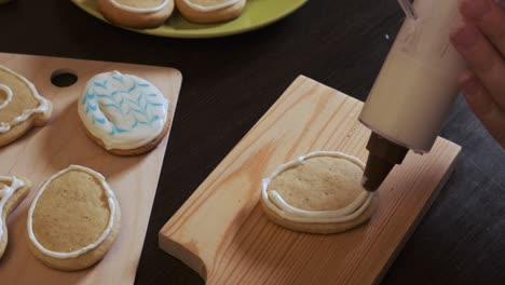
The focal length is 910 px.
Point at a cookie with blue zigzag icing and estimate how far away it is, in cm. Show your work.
Location: (124, 113)
Endpoints: (83, 92), (165, 134)
Span in pixels = sqrt((165 - 83)**2 + (134 - 92)**2) = 92 px
Actual span ~ 6.4 cm
Depth = focal length * actual span / span in pixels = 910 * 6.4 / 92 = 63.3 cm
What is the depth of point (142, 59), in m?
0.69
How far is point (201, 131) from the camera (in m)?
0.65
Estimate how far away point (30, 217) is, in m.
0.58
